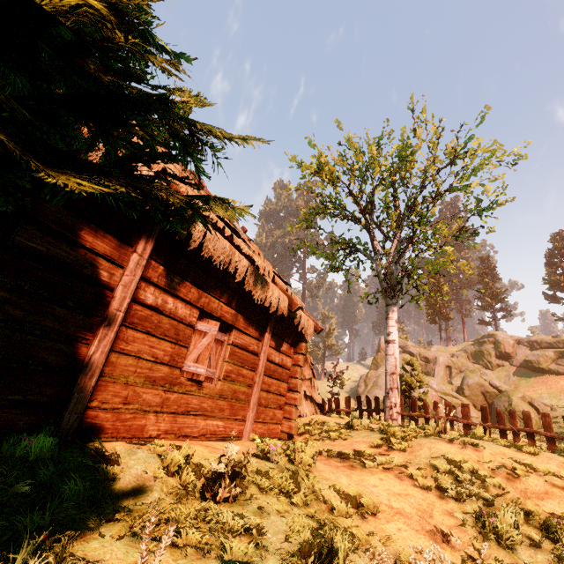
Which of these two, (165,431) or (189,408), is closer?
(165,431)

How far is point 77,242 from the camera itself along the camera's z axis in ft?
11.5

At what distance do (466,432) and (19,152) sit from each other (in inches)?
551

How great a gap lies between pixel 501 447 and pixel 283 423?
207 inches

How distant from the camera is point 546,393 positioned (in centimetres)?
2972

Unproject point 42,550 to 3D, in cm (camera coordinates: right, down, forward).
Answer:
(-171, 192, 202)

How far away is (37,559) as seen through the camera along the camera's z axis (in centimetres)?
181

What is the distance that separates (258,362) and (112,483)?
408 centimetres

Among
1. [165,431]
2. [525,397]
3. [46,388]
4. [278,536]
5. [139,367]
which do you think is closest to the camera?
[278,536]

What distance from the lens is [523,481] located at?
5215 millimetres

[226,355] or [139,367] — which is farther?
[226,355]

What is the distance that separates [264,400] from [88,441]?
14.1ft

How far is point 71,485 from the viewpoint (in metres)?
2.63

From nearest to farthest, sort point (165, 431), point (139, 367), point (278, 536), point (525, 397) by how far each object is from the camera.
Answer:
point (278, 536), point (139, 367), point (165, 431), point (525, 397)

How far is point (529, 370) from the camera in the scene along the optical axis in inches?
1298

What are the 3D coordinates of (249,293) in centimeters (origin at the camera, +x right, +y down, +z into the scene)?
(-77, 29, 678)

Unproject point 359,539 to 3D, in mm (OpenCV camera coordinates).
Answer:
(896, 2962, 3240)

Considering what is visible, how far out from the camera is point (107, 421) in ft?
12.4

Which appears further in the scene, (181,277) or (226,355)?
(226,355)

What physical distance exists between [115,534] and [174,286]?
3.19m

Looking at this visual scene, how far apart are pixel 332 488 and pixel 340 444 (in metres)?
3.23

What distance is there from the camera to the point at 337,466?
5.32 m

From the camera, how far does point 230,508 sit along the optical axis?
331 centimetres
